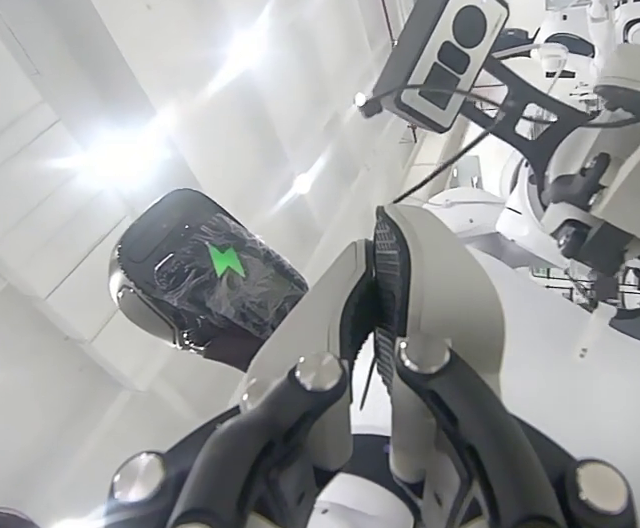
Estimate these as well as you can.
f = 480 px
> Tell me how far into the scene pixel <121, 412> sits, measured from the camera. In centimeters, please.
about 416.5 centimeters
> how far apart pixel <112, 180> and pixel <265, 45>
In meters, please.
about 1.928 meters
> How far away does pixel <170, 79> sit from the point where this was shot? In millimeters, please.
about 3860 millimeters
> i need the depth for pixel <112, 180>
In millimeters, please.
about 3891 millimeters
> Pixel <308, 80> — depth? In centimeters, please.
about 493.5 centimeters
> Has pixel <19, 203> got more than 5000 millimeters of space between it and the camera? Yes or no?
no
